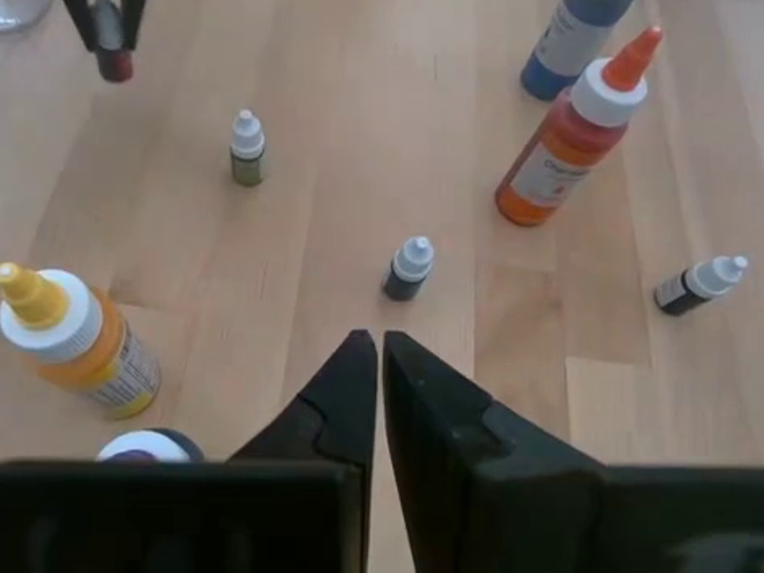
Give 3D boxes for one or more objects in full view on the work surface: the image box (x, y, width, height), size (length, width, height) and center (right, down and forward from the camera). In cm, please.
orange bottle: [495, 28, 167, 198], [3.1, 2.6, 10.6], [8.7, -6.5, 26.8] cm
small black dropper bottle: [383, 237, 52, 65], [1.7, 1.4, 4.4], [1.2, -0.6, 26.1] cm
small black dropper bottle: [654, 256, 95, 61], [1.6, 1.4, 4.6], [15.9, 0.0, 28.6] cm

